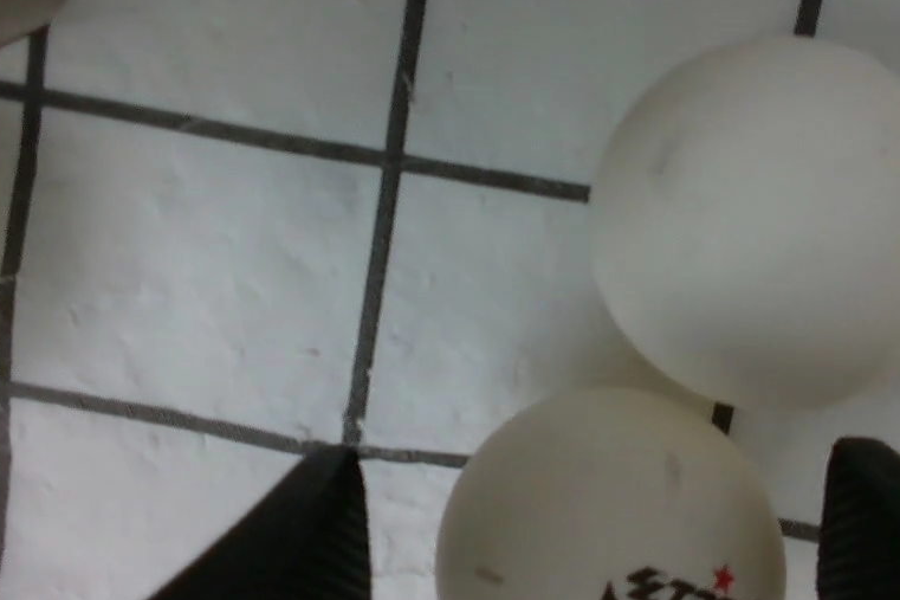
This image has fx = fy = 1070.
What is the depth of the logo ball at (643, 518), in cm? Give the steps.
Real span: about 3.7 cm
Edge pixels: (441, 518), (776, 518)
Span in pixels = 776 - 441 = 335 px
Depth = focal length * real span / span in pixels = 1070 * 3.7 / 335 = 11.8 cm
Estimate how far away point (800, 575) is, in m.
0.15
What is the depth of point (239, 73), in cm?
13.8
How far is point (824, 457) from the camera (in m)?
0.14
